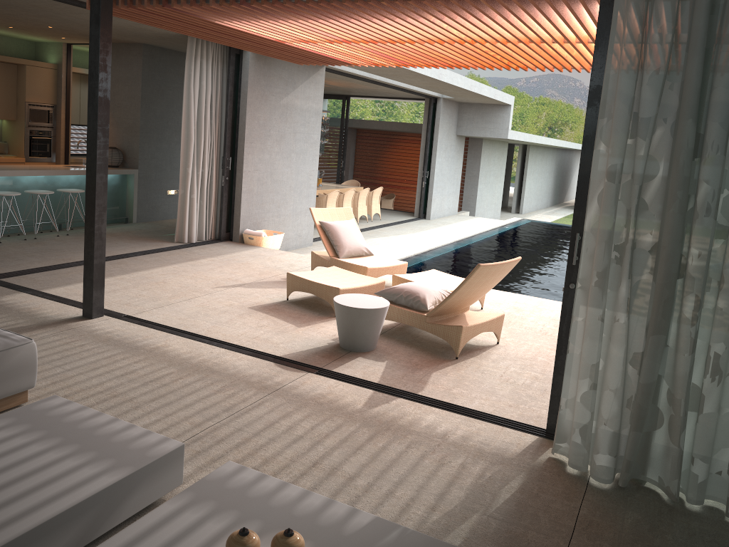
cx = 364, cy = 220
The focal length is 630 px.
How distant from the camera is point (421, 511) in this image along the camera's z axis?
2.97 metres

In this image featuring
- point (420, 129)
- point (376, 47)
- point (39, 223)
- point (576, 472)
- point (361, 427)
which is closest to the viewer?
point (576, 472)

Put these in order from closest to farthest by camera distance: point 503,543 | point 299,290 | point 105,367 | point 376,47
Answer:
point 503,543 → point 105,367 → point 299,290 → point 376,47

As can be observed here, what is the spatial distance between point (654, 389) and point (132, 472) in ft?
8.59

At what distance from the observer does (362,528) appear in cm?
240

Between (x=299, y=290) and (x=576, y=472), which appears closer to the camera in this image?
(x=576, y=472)

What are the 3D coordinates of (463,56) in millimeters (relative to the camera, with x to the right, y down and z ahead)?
(1196, -1975, 7578)

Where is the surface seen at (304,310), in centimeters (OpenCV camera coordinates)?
(-60, 89, 627)

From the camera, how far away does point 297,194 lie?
10.9 meters

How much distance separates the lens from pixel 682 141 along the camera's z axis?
309cm

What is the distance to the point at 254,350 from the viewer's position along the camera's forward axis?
4956 millimetres

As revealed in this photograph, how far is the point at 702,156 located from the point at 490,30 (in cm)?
311

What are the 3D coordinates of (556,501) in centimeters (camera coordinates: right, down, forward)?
(96, 141, 316)

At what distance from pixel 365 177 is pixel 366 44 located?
15.8m

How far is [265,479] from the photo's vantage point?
2682 mm

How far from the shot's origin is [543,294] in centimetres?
923

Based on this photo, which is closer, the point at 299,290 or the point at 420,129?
the point at 299,290

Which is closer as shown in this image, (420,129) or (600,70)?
(600,70)

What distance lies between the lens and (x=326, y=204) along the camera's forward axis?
44.2 ft

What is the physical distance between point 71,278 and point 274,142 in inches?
167

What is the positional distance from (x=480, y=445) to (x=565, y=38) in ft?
12.3

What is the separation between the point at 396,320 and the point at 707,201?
3.05m

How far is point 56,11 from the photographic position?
7.75m
